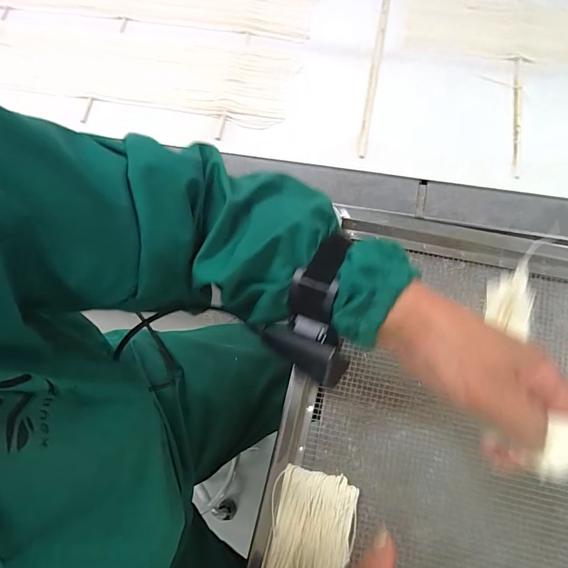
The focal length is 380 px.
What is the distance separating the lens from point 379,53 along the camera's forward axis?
58.2 centimetres

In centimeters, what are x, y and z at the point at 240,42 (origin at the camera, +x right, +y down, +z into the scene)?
(-6.2, -36.8, 61.7)

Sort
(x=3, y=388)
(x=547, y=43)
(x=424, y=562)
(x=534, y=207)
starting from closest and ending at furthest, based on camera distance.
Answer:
(x=3, y=388) → (x=424, y=562) → (x=534, y=207) → (x=547, y=43)

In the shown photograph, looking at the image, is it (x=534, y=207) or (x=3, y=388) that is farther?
(x=534, y=207)

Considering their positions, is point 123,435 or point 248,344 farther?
point 248,344

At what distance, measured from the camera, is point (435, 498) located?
0.388 metres

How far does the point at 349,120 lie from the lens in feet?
1.788

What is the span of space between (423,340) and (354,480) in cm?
24.7

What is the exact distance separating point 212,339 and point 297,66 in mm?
422

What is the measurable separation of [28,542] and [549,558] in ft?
1.516

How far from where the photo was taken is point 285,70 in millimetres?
591

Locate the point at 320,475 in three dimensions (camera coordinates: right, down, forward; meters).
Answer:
(0.041, 0.210, 0.400)

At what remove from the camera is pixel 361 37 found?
1.931ft

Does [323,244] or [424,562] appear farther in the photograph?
[424,562]

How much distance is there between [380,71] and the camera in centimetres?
57.1

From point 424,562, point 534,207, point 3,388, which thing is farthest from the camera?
point 534,207

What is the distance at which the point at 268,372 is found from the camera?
0.490m

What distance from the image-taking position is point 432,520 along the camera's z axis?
0.380 meters

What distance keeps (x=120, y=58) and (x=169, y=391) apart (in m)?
0.473

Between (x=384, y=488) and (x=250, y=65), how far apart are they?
607 mm

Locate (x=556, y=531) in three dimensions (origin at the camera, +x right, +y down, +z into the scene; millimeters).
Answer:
(287, 261, 364)

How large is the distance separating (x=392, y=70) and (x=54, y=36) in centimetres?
50.5

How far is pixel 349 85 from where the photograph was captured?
0.557 meters
